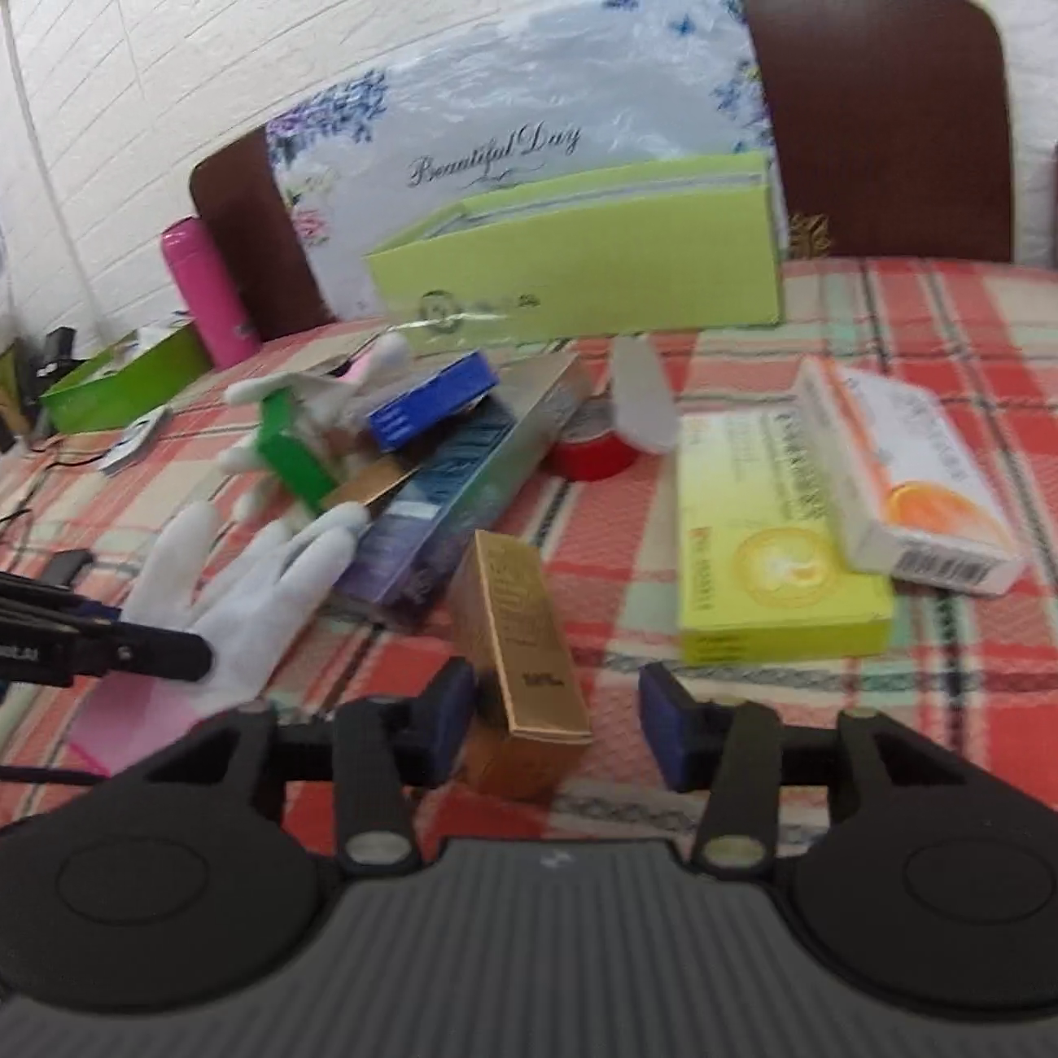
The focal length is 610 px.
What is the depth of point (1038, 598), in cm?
16.0
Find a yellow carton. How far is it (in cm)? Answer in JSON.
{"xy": [767, 589], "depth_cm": 17.5}
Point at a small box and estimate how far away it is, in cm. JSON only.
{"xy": [917, 512], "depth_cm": 16.1}
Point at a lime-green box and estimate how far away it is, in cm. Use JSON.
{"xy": [94, 398], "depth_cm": 58.1}
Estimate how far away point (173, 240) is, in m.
0.54
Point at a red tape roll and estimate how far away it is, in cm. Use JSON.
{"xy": [587, 453], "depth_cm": 26.6}
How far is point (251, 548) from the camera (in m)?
0.24
